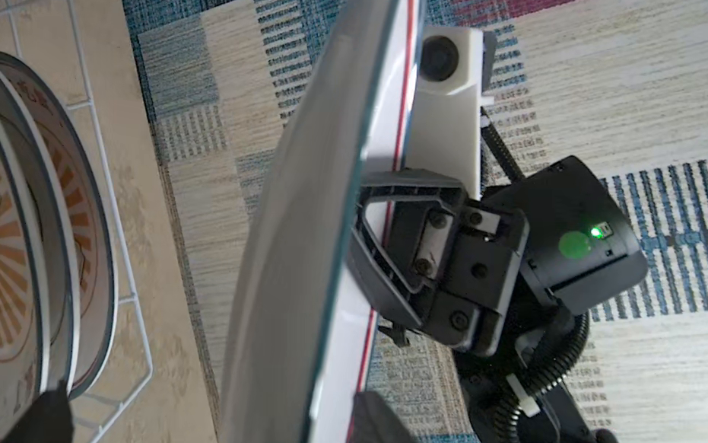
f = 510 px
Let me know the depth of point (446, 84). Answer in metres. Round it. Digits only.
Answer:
0.28
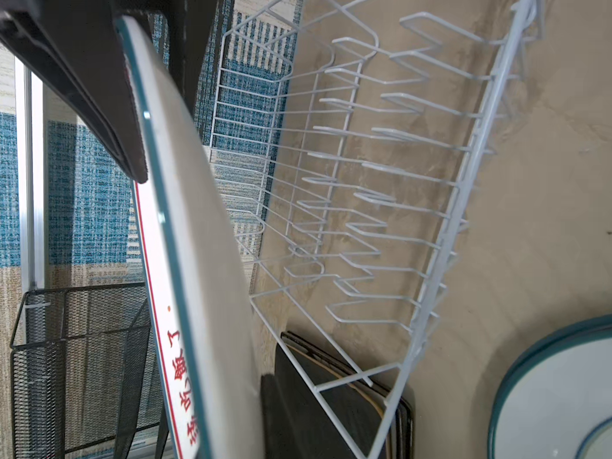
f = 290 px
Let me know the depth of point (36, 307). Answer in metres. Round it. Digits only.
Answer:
0.37
